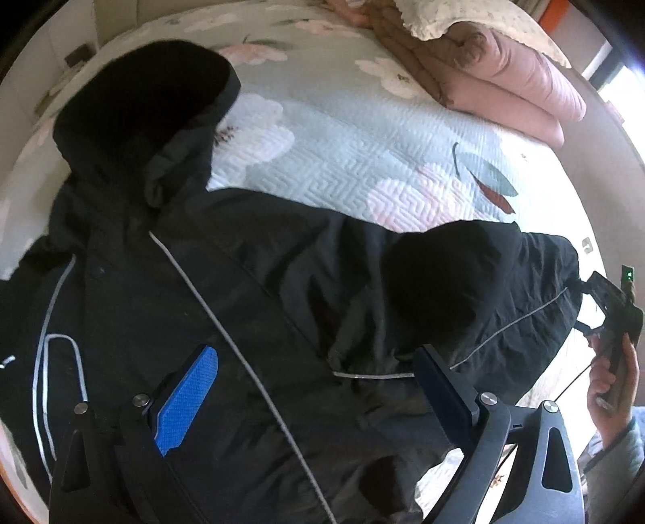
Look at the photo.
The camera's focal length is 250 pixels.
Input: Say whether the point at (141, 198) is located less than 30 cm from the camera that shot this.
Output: yep
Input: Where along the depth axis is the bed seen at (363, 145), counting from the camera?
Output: 28.6 cm
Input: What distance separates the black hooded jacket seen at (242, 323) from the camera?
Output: 18.4 cm
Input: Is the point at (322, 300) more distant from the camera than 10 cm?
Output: yep
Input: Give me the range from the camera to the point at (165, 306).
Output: 17.8 cm
